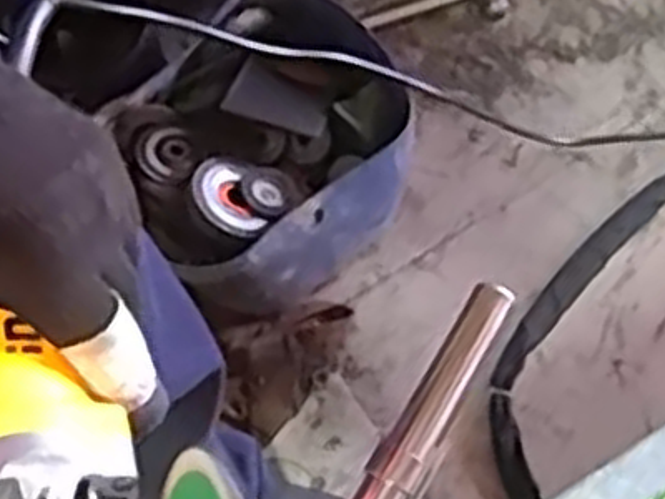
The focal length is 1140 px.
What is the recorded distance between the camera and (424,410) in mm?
428

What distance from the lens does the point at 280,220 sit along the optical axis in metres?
1.250

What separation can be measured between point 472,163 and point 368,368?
31.8 cm

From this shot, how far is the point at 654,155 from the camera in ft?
4.784

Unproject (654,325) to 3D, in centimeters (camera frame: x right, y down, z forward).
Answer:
(40.0, 9.4, 138.8)

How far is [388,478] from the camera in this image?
41.6 centimetres

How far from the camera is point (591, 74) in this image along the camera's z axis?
5.130 ft

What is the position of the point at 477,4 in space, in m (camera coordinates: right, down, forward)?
(0.206, -0.342, 1.602)

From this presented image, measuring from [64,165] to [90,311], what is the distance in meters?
0.053

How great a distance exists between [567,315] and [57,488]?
3.565 feet

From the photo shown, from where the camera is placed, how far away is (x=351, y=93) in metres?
1.320

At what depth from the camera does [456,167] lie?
150.2 cm

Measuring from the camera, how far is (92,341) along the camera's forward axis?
15.97 inches

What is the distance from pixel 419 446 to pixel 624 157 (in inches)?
43.90

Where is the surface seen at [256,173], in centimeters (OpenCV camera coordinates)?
(-8.4, -8.5, 130.9)

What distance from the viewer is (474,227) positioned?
4.843ft
